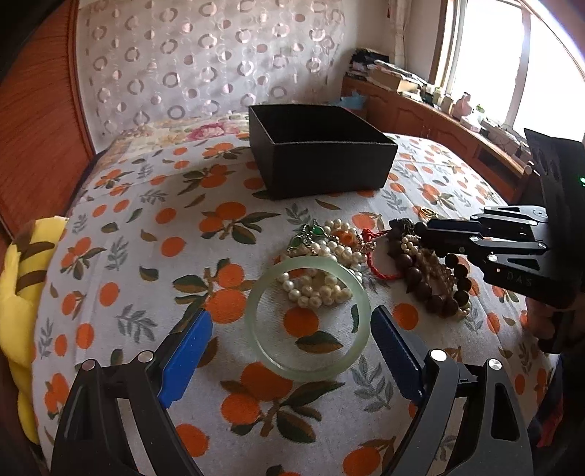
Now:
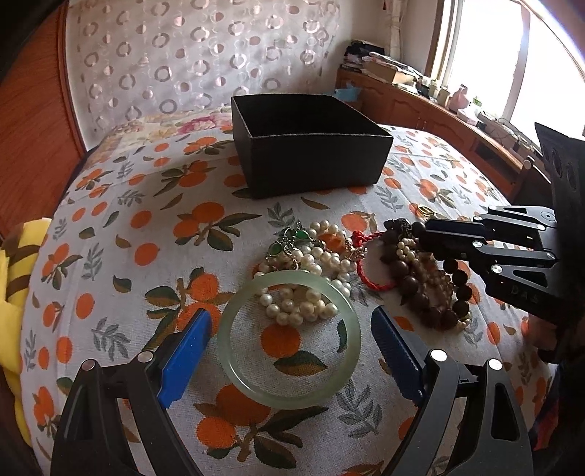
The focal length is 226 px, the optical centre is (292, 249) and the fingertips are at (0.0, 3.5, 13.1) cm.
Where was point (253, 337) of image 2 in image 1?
[277, 318]
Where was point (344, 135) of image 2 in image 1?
[354, 143]
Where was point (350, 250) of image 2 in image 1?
[361, 244]
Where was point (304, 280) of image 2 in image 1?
[323, 265]
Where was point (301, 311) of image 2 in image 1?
[320, 294]
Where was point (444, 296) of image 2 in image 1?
[445, 286]
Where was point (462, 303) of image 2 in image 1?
[462, 292]
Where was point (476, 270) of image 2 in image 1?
[475, 262]
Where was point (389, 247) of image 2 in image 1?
[394, 243]
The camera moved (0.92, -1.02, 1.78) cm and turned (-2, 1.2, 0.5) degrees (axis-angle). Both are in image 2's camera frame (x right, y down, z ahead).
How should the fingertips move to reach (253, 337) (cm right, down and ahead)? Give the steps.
Same point in image 1: (277, 318)
Lens distortion: too large to triangulate
Depth: about 11.5 cm
Right of the camera: about -2.1 cm
Down from the camera: about 4.8 cm
Offset = (right, down, depth) - fingertips = (-2.1, 4.8, 11.5) - (0.0, 3.5, 13.1) = (-2.1, 1.3, -1.6) cm
Between the fingers? maybe
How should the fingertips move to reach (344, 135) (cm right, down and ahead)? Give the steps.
Same point in image 1: (354, 143)
Lens distortion: too large to triangulate
Depth: about 15.4 cm
Right of the camera: about 4.0 cm
Down from the camera: about -8.7 cm
Offset = (right, down, depth) - fingertips = (4.0, -8.7, 15.4) - (0.0, 3.5, 13.1) = (4.0, -12.2, 2.3) cm
Between the fingers? no
